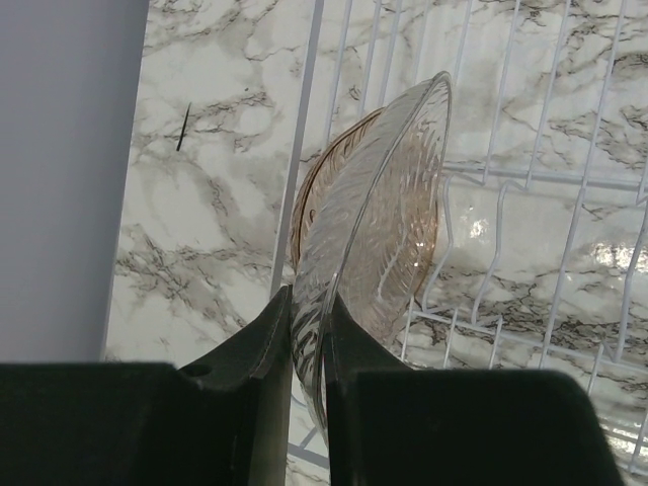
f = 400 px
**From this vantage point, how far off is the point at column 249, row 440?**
roughly 6.3 centimeters

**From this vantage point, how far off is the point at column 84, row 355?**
roughly 47.9 centimeters

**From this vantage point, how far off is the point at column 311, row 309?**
roughly 12.3 centimeters

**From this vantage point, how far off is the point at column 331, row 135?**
roughly 33.7 centimeters

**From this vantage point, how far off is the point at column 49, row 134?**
roughly 38.6 centimeters

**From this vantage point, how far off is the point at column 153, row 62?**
roughly 41.4 centimeters

